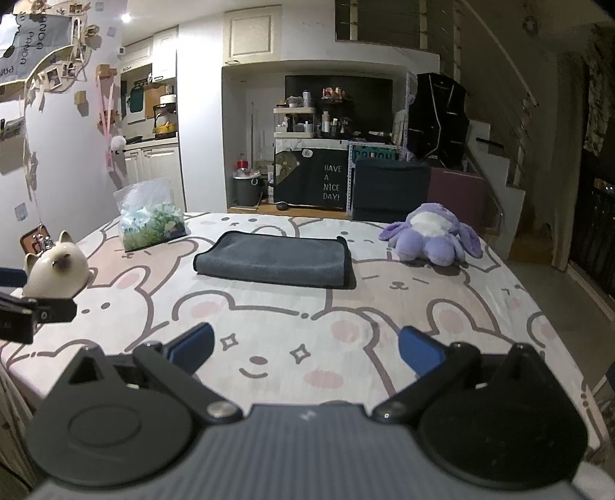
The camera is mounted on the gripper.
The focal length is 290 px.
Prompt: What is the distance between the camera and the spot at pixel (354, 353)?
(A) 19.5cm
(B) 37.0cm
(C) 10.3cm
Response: B

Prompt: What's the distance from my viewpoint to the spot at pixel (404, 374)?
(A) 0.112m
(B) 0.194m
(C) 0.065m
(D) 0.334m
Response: D

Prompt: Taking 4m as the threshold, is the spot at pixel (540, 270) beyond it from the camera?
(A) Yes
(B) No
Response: B

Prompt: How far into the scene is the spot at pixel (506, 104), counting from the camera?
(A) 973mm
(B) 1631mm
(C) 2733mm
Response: B

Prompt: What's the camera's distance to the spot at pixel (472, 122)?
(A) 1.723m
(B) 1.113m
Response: A

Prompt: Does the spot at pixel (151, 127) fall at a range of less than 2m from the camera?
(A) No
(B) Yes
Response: A

